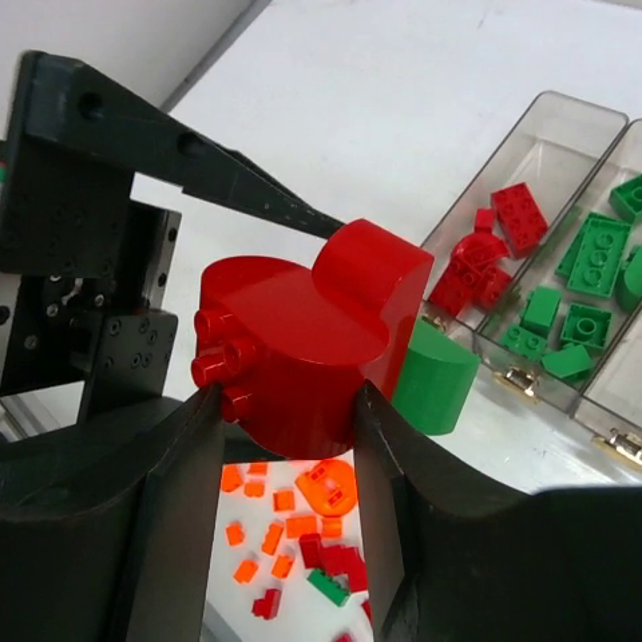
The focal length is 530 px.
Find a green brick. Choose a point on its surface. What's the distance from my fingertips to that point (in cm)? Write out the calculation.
Where the fingertips would meet: at (290, 393), depth ≈ 14.9 cm
Green brick: at (593, 277), depth ≈ 41.6 cm
Ahead = object depth - fingertip depth = 41.6 - 14.9 = 26.7 cm
Right of the fingertips ≈ 23.0 cm
Down from the fingertips ≈ -5.7 cm
Straight-line distance = sqrt(ahead^2 + right^2 + down^2) = sqrt(26.7^2 + 23.0^2 + (-5.7)^2) = 35.7 cm
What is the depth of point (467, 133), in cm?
53.5
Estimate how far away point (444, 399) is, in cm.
19.9
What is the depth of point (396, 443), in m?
0.096
